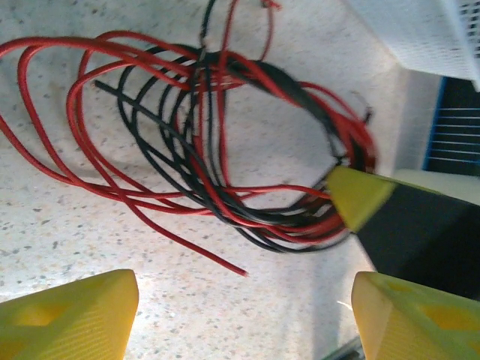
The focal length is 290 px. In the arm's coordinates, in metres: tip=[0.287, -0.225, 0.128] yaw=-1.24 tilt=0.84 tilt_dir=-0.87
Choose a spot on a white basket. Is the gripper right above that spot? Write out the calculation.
White basket: at (432, 35)
Going straight down, the gripper lands at: (105, 210)
Error right in the image ≈ 0.298 m
Error up in the image ≈ 0.137 m
Image right, in the arm's axes = (cos(yaw), sin(yaw)) = (cos(-1.24), sin(-1.24)) = (0.325, -0.946)
Image up, in the arm's axes = (-sin(yaw), cos(yaw)) = (0.946, 0.325)
Move = error right · image right + error up · image up = 0.298 · (0.325, -0.946) + 0.137 · (0.946, 0.325) = (0.226, -0.237) m
New position = tip + move = (0.287, -0.225) + (0.226, -0.237) = (0.513, -0.462) m
Length of the move = √(0.226² + (-0.237)²) = 0.327 m
Lined up (within 0.02 m)? 0.327 ≥ 0.02, so no
